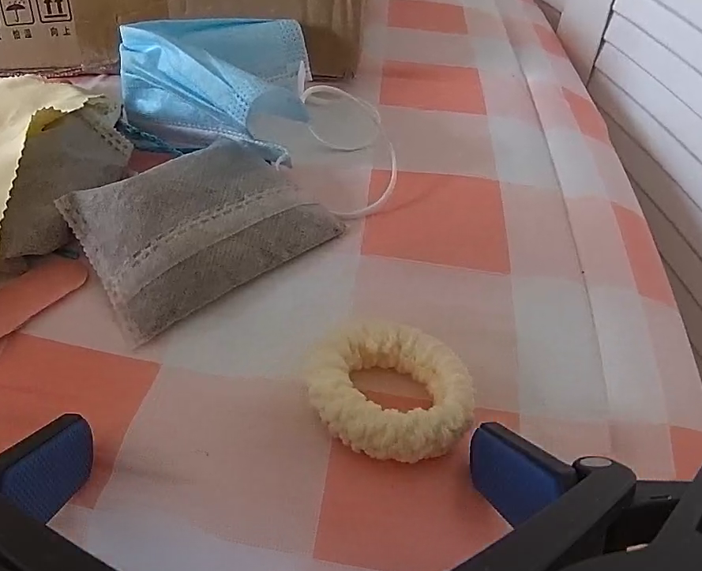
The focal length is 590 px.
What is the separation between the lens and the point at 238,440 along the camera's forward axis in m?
0.155

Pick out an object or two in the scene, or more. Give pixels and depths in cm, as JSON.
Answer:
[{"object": "grey pouch", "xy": [195, 232], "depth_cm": 18.7}, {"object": "pink strip", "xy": [8, 318], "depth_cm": 17.3}, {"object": "cream scrunchie", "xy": [392, 388], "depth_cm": 16.5}]

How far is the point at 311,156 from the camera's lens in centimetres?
24.9

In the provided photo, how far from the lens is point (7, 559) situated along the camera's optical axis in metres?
0.061

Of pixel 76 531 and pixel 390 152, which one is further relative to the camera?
pixel 390 152

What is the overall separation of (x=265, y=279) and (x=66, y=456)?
96mm

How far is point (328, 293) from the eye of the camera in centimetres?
19.6

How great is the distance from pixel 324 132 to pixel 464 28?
0.170m

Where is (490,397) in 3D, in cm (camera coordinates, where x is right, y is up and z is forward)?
(4.2, -3.3, 17.2)

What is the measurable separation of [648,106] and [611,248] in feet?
0.635

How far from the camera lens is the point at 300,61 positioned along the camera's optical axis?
0.262 metres

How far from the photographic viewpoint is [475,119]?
280 millimetres

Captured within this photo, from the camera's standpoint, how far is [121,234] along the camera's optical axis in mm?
186

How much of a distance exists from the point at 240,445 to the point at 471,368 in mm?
74

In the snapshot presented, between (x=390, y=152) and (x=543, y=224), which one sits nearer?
(x=543, y=224)

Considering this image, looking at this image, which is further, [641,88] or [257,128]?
[641,88]

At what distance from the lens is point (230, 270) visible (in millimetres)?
191

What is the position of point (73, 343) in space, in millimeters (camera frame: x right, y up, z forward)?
(-87, -19, 172)
